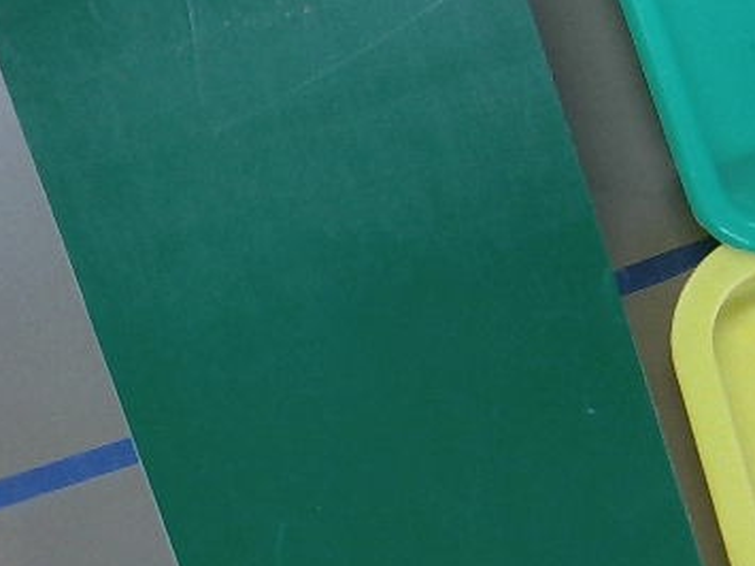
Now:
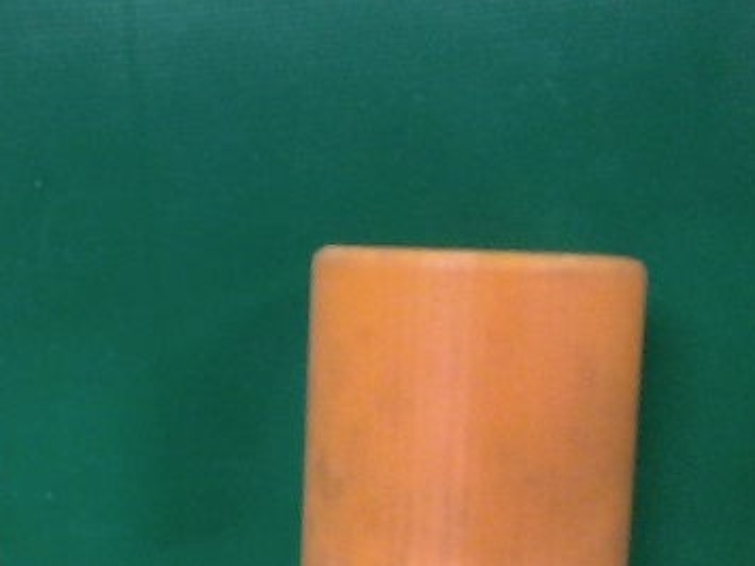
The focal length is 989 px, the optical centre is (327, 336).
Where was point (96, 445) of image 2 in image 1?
[218, 486]
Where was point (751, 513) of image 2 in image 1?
[569, 425]
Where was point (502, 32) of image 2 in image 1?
[379, 214]
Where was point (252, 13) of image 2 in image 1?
[247, 235]
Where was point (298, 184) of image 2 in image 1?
[294, 317]
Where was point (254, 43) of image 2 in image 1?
[252, 250]
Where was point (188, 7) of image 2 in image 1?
[212, 240]
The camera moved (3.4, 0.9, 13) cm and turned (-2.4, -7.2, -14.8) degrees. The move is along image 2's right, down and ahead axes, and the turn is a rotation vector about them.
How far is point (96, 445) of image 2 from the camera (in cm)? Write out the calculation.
Same point in image 1: (218, 486)
Lens distortion: small
Without the rotation = (218, 486) rotated by (2.4, 7.2, 14.8) degrees = (313, 427)
Disparity in x = 313 - 96 = 217 px
Pixels from centre = 313 - 327 = -14 px
Depth = (focal length × move right - pixels from centre × move ahead) / disparity = (989 × 3.4 - (-14) × 13) / 217 = (3362.6 - (-182)) / 217 = 3544.6 / 217 = 16.3 cm
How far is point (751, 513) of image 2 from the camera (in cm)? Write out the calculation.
Same point in image 1: (569, 425)
Lens distortion: small
Without the rotation = (569, 425) rotated by (2.4, 7.2, 14.8) degrees = (676, 463)
Disparity in x = 676 - 751 = -75 px
Pixels from centre = 676 - 327 = 349 px
Depth = (focal length × move right - pixels from centre × move ahead) / disparity = (989 × 3.4 - 349 × 13) / (-75) = (3362.6 - 4537) / (-75) = -1174.4 / (-75) = 15.7 cm
